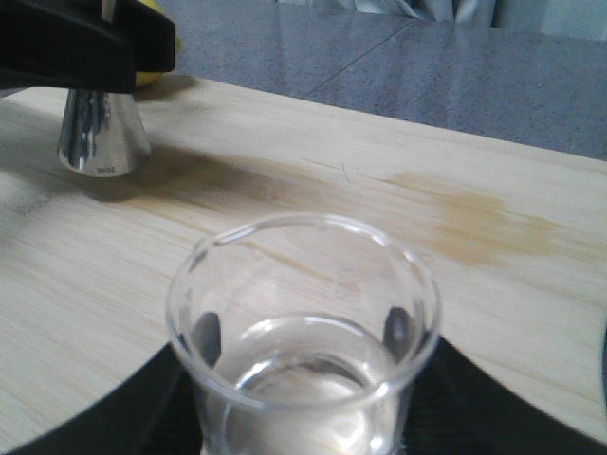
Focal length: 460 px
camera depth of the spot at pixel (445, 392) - 80 millimeters
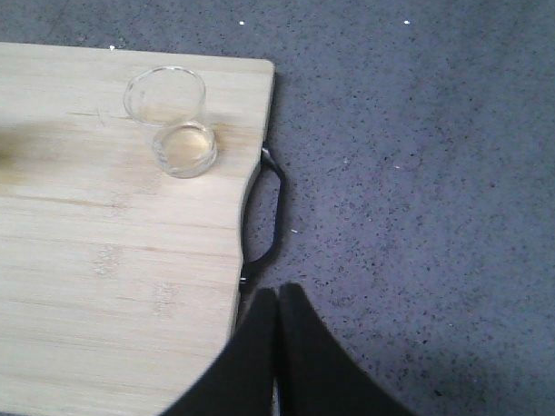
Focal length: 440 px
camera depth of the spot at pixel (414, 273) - 292 millimeters
